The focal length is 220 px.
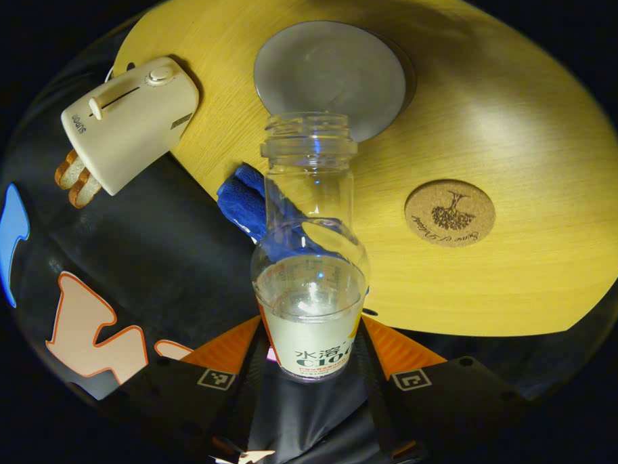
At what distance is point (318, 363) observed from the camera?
107mm

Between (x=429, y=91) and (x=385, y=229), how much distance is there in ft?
0.584

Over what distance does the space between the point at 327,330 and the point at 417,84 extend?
0.578ft

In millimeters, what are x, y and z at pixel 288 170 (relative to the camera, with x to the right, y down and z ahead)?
(-8, -26, 78)

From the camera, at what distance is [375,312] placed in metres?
0.513

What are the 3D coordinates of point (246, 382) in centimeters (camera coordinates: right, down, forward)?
(-2.8, 7.6, 7.1)

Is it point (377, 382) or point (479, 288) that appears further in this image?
point (479, 288)

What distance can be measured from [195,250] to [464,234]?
438 millimetres

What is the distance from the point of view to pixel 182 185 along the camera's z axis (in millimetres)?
384

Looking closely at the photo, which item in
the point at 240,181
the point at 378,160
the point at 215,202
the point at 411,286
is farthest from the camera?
the point at 215,202

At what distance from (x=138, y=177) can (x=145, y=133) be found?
0.226 metres

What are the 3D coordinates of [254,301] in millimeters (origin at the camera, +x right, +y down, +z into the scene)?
(-124, 179, 462)

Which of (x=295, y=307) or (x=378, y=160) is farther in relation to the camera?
(x=378, y=160)

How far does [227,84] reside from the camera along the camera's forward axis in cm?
16.3

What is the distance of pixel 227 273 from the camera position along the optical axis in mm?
428

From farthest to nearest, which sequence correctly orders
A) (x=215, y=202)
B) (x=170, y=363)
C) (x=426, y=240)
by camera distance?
(x=215, y=202), (x=426, y=240), (x=170, y=363)

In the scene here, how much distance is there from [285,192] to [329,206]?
1.8 cm

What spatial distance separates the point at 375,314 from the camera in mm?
532

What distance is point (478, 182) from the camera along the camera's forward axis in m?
0.131

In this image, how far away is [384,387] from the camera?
0.210 feet

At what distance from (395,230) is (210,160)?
11.36 inches

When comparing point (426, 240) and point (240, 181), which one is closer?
point (426, 240)

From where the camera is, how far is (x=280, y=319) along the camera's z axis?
0.307ft
